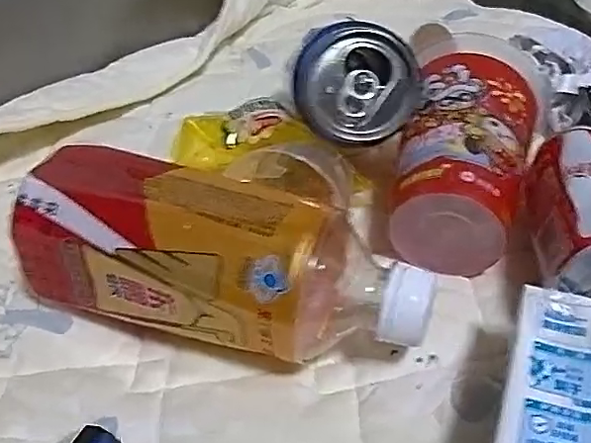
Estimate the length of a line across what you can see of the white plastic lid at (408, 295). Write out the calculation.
True size ≈ 3.1 cm
Endpoints: (398, 346), (414, 266)
Apparent size = sqrt((414 - 398)^2 + (346 - 266)^2) = 82 px
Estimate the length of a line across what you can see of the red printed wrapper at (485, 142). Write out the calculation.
True size ≈ 6.1 cm
Endpoints: (407, 124), (528, 152)
Apparent size = sqrt((528 - 407)^2 + (152 - 124)^2) = 124 px
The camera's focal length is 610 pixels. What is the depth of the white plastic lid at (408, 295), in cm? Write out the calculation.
Distance = focal length * true size / apparent size = 610 * 3.1 / 82 = 23.1 cm
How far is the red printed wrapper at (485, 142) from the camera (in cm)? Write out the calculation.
Distance = focal length * true size / apparent size = 610 * 6.1 / 124 = 30.0 cm
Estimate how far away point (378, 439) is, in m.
0.226
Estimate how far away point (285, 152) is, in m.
0.286
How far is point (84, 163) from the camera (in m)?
0.243
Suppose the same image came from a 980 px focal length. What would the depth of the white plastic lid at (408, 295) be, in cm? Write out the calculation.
Distance = focal length * true size / apparent size = 980 * 3.1 / 82 = 37.0 cm
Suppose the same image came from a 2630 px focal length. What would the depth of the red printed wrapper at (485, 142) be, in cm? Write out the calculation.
Distance = focal length * true size / apparent size = 2630 * 6.1 / 124 = 129.4 cm
